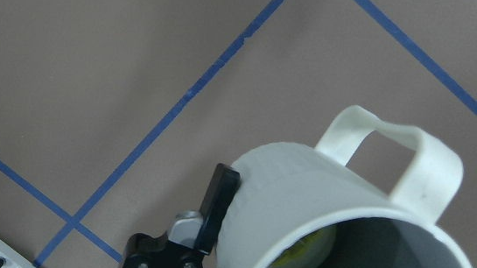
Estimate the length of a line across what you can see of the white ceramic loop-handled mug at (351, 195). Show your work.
Real span ≈ 8.6 cm
Endpoints: (235, 195), (453, 195)
Apparent span = 453 − 235 = 218 px
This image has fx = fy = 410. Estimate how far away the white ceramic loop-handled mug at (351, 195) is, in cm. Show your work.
Distance = focal length × real span ÷ apparent span = 410 × 8.6 ÷ 218 = 16.2 cm
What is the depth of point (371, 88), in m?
0.42
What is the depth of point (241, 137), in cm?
44.0
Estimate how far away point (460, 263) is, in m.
0.15
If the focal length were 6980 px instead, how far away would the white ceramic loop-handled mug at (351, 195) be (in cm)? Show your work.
Distance = focal length × real span ÷ apparent span = 6980 × 8.6 ÷ 218 = 275.4 cm
